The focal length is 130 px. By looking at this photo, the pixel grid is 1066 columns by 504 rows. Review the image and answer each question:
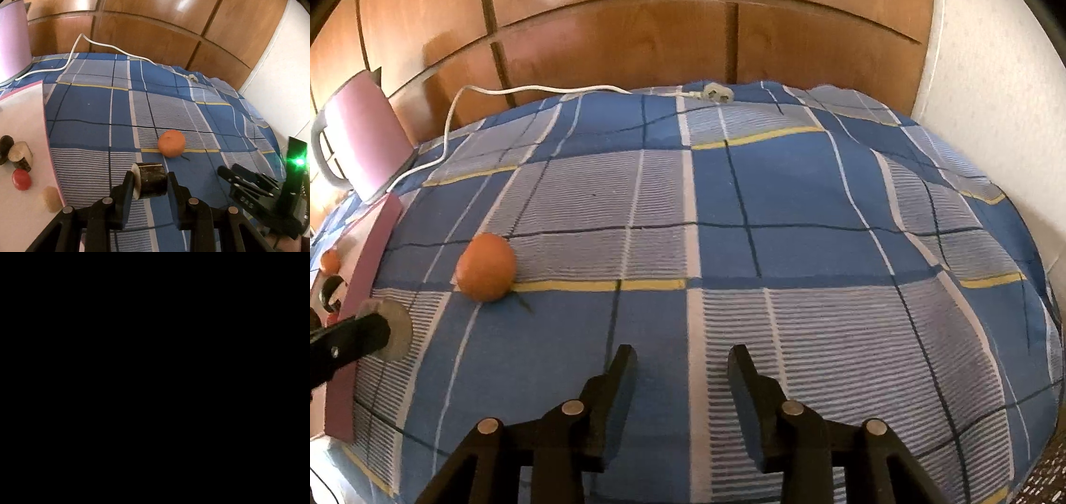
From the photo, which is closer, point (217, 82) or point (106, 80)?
point (106, 80)

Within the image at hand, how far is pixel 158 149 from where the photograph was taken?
20.6 cm

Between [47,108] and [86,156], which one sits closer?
[86,156]

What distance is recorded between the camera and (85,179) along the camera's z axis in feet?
0.445

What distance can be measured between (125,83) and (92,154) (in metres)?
0.201

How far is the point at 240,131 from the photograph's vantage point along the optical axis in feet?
1.159

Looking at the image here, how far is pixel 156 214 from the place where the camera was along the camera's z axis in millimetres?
132

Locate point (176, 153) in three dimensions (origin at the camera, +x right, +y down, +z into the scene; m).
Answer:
(0.031, 0.039, 0.185)

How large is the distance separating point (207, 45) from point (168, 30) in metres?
0.181

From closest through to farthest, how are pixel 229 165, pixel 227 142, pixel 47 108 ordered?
pixel 47 108 < pixel 229 165 < pixel 227 142

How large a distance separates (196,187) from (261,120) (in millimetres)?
589

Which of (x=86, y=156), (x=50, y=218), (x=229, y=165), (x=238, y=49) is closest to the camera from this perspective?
(x=50, y=218)

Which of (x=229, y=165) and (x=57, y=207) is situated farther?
(x=229, y=165)

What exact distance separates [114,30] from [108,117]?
13.87 inches

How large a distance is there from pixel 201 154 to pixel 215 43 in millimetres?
494

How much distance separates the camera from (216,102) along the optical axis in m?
0.366

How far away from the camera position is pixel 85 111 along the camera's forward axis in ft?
0.687

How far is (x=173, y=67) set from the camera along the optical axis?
0.498 meters

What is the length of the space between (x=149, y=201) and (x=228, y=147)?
22.3 cm

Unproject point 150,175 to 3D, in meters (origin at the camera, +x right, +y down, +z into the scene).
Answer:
(-0.004, 0.041, 0.106)

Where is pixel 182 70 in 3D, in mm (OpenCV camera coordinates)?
(110, -230, 509)

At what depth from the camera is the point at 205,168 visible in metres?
0.209

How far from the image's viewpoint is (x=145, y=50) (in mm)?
444
